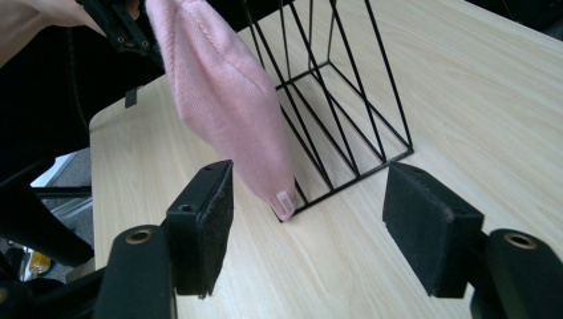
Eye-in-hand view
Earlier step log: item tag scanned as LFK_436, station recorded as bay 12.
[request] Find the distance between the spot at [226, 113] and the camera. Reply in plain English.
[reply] The distance between the lens and the spot at [226, 113] is 21.2 cm.
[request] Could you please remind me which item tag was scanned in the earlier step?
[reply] The item tag scanned earlier was LFK_436.
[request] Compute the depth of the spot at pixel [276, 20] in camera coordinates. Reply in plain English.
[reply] The scene depth at the spot at pixel [276, 20] is 51.5 cm.
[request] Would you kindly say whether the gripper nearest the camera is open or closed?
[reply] The gripper is open, with a clear gap between its two jaws.
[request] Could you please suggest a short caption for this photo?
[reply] Pink cloth beside a black wire rack
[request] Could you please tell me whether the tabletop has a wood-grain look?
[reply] Yes, it does.
